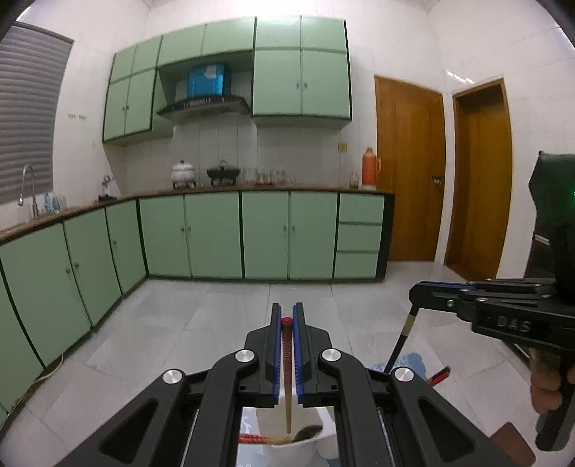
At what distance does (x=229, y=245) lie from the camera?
1837 mm

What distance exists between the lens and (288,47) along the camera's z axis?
1.512 metres

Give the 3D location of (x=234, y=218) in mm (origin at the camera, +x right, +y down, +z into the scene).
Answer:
(-406, -120, 1781)

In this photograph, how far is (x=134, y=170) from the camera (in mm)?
2182

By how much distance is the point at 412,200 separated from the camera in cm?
229.1

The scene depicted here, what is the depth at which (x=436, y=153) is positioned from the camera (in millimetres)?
2151

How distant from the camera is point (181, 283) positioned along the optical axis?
1875 millimetres

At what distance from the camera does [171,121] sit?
6.527 ft

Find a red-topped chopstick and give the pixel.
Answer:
(287,356)

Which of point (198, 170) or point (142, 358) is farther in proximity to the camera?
point (198, 170)

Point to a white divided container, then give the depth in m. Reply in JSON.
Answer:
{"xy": [294, 451], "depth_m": 0.167}

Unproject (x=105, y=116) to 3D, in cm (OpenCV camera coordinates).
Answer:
(-181.5, -122.4, 160.9)

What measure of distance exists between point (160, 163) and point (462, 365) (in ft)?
10.027

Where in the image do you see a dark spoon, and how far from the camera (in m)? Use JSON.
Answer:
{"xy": [307, 434], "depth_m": 0.180}

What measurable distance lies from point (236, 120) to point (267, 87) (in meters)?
0.591

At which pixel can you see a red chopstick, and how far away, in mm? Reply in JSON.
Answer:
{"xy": [253, 440], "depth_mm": 144}

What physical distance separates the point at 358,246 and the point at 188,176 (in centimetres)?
157.6

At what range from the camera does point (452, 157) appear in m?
2.062

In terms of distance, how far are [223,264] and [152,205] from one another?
80.9cm

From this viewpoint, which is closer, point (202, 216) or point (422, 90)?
point (202, 216)

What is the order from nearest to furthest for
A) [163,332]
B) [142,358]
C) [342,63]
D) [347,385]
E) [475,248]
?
[347,385] → [142,358] → [163,332] → [342,63] → [475,248]
